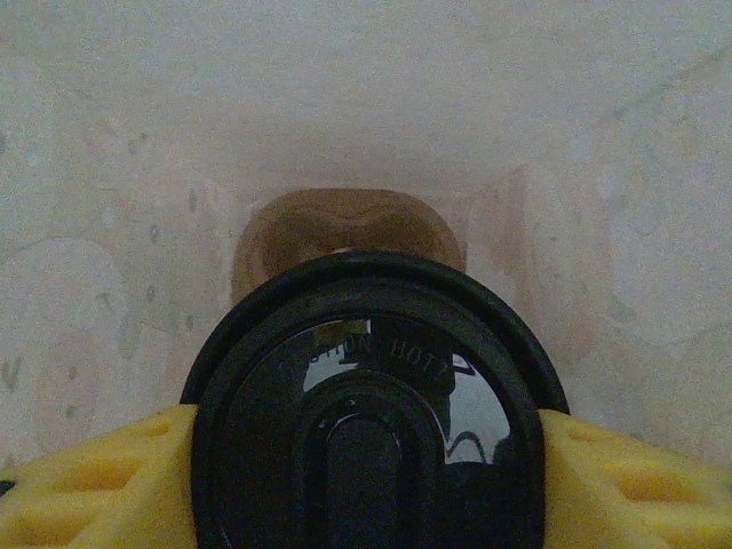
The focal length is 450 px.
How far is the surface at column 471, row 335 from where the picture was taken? Approximately 9.5 centimeters.
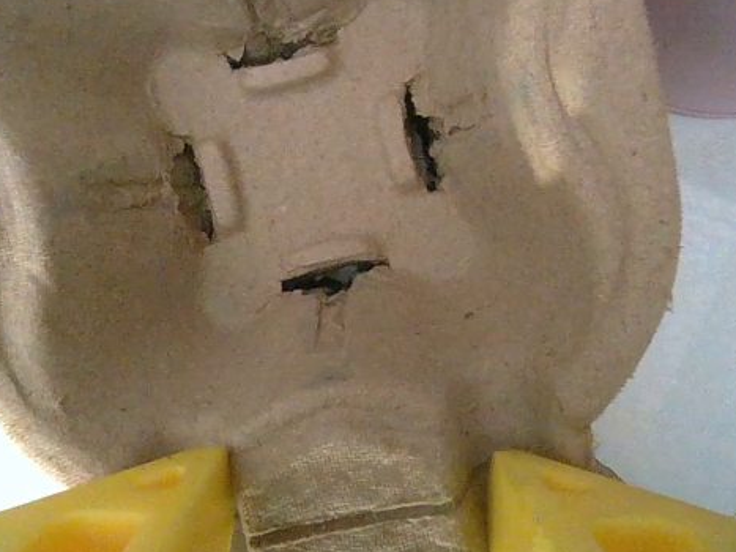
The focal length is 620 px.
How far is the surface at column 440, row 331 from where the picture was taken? Approximately 9.9 centimeters.
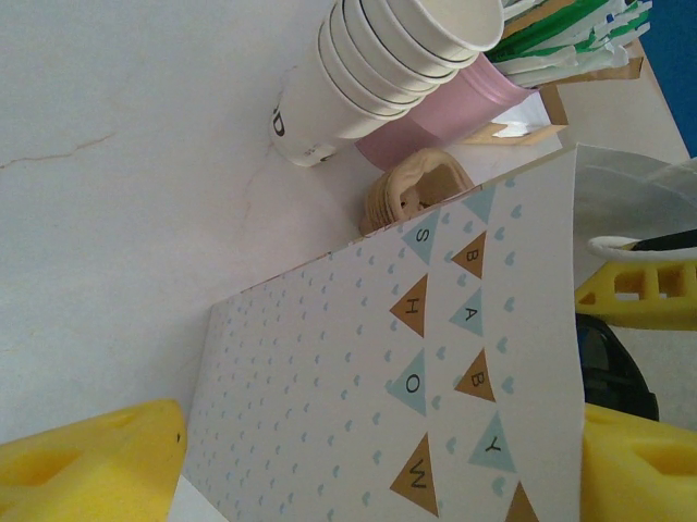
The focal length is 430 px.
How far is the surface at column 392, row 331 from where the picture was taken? Approximately 12.5 centimeters.
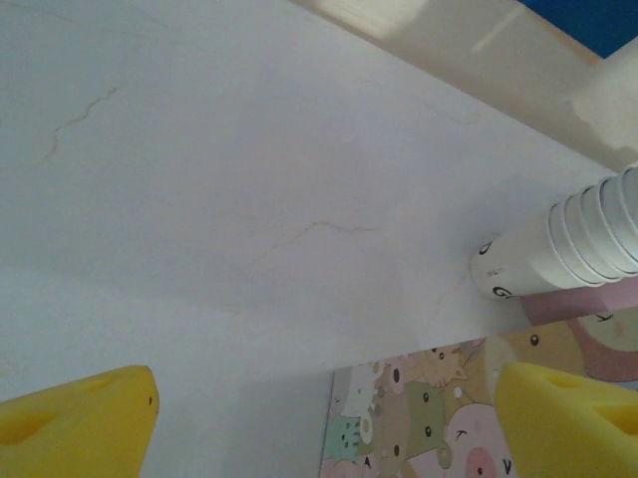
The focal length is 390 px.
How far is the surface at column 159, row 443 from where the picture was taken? Approximately 25.7 centimeters.
